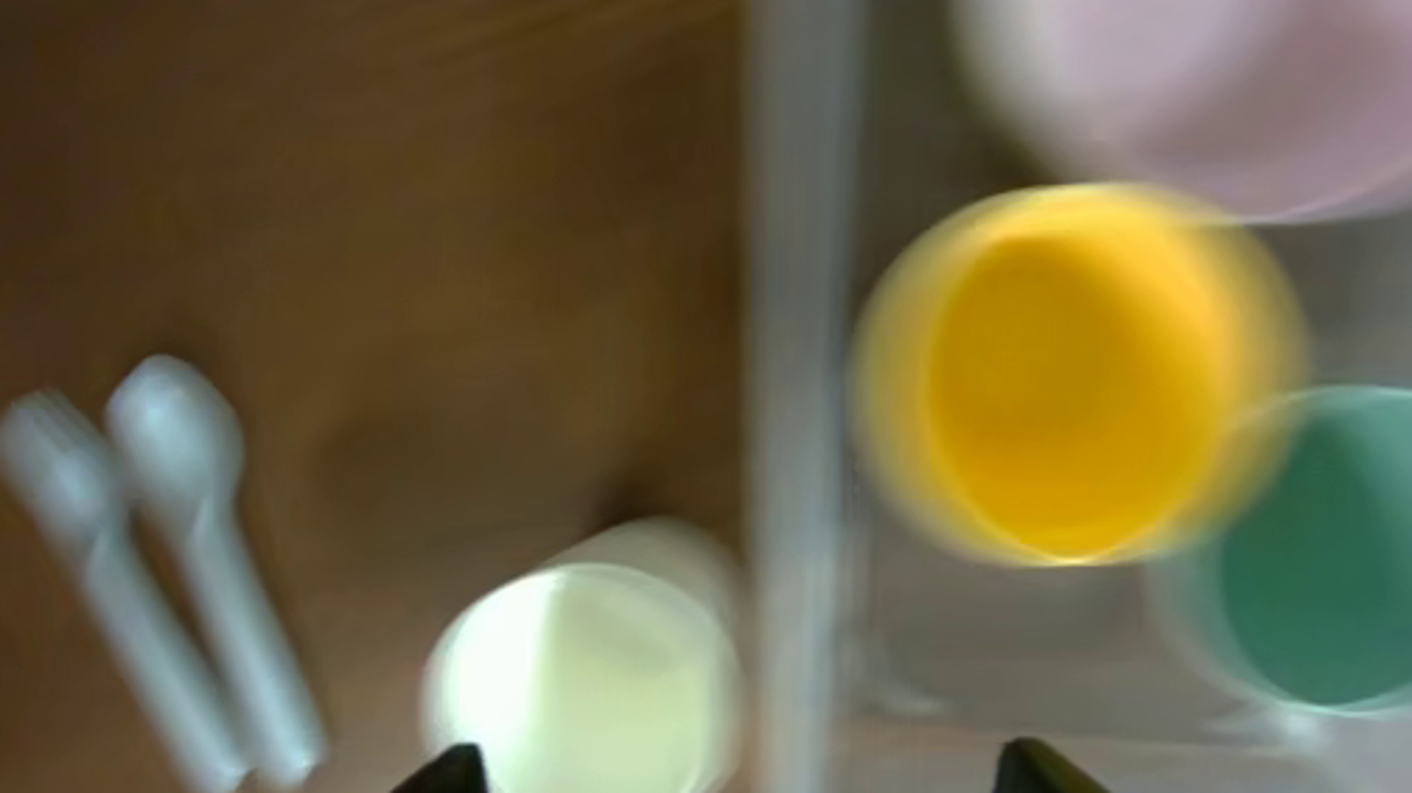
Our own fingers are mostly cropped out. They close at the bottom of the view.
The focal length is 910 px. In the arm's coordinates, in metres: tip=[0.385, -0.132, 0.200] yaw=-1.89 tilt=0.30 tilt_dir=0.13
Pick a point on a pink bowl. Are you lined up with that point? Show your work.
Pink bowl: pixel (1306, 88)
Going straight down, the gripper lands at: (840, 456)
Offset right in the image ≈ 0.115 m
Offset up in the image ≈ 0.103 m
Image right, in the arm's axes = (cos(yaw), sin(yaw)) = (cos(-1.89), sin(-1.89)) = (-0.314, -0.949)
Image up, in the arm's axes = (-sin(yaw), cos(yaw)) = (0.949, -0.314)
Move = offset right × image right + offset up × image up = 0.115 × (-0.314, -0.949) + 0.103 × (0.949, -0.314) = (0.062, -0.141) m
Goal = tip + move = (0.385, -0.132) + (0.062, -0.141) = (0.447, -0.273) m
Length of the move = √(0.062² + (-0.141)²) = 0.154 m
Lined up (within 0.02 m)? 0.154 ≥ 0.02, so no
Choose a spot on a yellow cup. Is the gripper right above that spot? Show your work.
Yellow cup: pixel (1077, 334)
Going straight down, the gripper lands at: (840, 456)
Offset right in the image ≈ 0.054 m
Offset up in the image ≈ 0.043 m
Image right, in the arm's axes = (cos(yaw), sin(yaw)) = (cos(-1.89), sin(-1.89)) = (-0.314, -0.949)
Image up, in the arm's axes = (-sin(yaw), cos(yaw)) = (0.949, -0.314)
Move = offset right × image right + offset up × image up = 0.054 × (-0.314, -0.949) + 0.043 × (0.949, -0.314) = (0.024, -0.065) m
Goal = tip + move = (0.385, -0.132) + (0.024, -0.065) = (0.409, -0.197) m
Length of the move = √(0.024² + (-0.065)²) = 0.069 m
Lined up (within 0.02 m)? 0.069 ≥ 0.02, so no
